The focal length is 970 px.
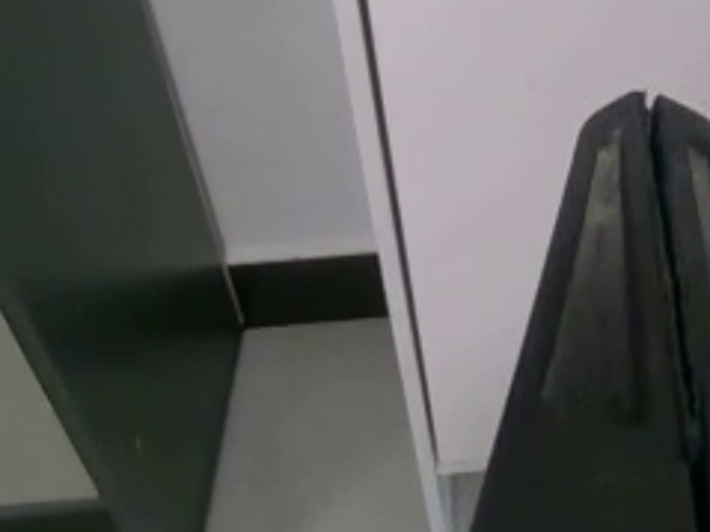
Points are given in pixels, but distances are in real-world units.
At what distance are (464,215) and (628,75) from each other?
0.105 m

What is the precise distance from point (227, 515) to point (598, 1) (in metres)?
0.513

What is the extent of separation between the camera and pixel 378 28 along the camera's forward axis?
392 mm

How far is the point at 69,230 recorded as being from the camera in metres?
0.568

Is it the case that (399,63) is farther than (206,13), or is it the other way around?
(206,13)

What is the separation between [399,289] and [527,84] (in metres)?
0.133

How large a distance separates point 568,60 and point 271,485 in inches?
18.57

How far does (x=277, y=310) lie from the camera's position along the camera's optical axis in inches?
34.47

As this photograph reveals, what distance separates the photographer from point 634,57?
0.390 m

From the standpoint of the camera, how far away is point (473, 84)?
40.7cm

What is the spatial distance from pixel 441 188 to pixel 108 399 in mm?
259

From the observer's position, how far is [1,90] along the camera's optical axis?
19.65 inches

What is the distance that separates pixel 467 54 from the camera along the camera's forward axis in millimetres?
396

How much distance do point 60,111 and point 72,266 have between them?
84 mm

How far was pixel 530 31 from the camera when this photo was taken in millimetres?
386

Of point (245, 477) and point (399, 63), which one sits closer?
point (399, 63)

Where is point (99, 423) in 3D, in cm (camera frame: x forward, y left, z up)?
(58.8, 13.6, -8.5)

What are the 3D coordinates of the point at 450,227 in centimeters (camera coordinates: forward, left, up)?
(46.4, -4.6, 1.8)

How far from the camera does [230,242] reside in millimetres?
836

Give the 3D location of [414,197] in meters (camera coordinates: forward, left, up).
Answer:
(0.451, -0.029, 0.032)
